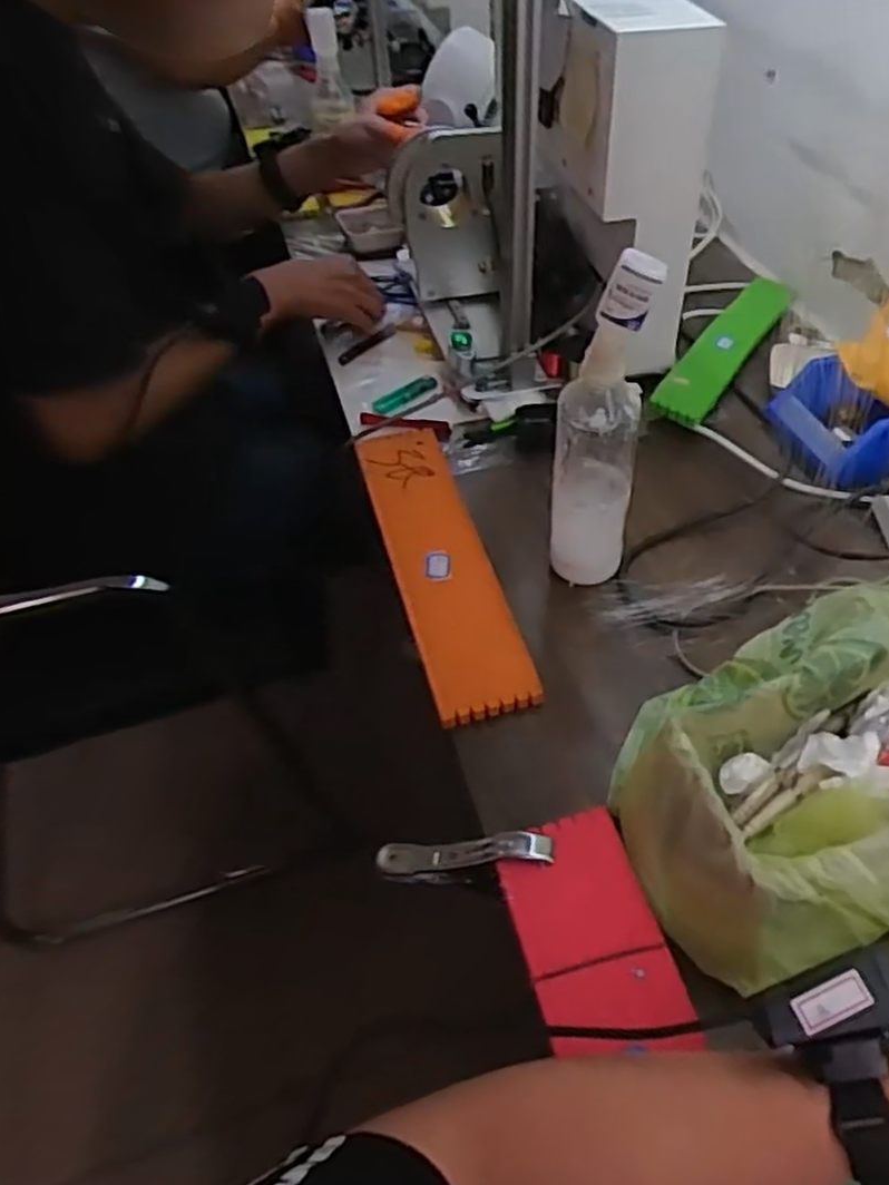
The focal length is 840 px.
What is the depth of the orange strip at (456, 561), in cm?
76.2
